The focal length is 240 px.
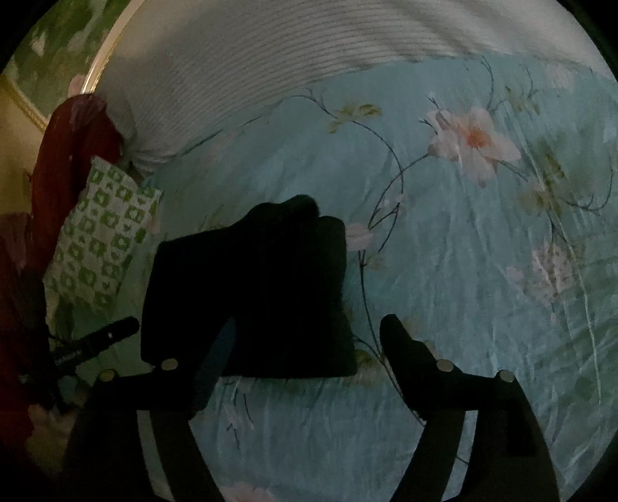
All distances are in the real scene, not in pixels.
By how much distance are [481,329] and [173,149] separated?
612 mm

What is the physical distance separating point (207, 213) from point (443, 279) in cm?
31.2

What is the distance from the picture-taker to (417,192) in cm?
19.1

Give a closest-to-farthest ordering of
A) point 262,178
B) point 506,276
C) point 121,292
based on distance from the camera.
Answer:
point 506,276 < point 262,178 < point 121,292

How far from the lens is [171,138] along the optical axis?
41.6cm

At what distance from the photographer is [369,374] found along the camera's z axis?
0.148m

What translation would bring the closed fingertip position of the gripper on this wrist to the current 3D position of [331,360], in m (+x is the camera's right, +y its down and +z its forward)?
(0.013, 0.028, 0.006)

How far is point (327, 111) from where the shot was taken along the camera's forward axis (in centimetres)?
25.8

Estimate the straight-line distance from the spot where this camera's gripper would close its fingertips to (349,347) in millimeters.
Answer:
36

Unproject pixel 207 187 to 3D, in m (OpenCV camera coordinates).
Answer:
(-0.161, -0.108, 0.349)

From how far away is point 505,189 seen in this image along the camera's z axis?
0.495 feet

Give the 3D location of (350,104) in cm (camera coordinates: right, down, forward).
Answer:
(5.3, -18.2, 24.5)

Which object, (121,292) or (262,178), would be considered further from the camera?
(121,292)

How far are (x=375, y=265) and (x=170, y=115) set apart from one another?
0.469 metres

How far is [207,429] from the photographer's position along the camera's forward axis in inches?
6.97

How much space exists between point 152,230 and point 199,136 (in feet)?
0.709

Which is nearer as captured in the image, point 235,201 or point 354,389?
point 354,389

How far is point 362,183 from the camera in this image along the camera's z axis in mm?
222

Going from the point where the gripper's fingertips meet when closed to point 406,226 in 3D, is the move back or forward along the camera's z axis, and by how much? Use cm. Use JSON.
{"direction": "forward", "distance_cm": 5.5}

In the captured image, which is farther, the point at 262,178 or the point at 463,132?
the point at 262,178

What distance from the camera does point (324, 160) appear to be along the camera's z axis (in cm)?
25.0

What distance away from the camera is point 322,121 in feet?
0.852

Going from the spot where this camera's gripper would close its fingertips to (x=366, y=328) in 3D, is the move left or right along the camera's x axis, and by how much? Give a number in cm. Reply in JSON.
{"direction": "right", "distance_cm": 4.2}

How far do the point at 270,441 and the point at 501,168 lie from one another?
31.8 centimetres

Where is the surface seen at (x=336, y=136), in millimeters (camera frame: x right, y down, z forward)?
(33, -136, 249)

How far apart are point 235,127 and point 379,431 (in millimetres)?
440

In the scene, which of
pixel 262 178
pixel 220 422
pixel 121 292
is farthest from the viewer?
pixel 121 292
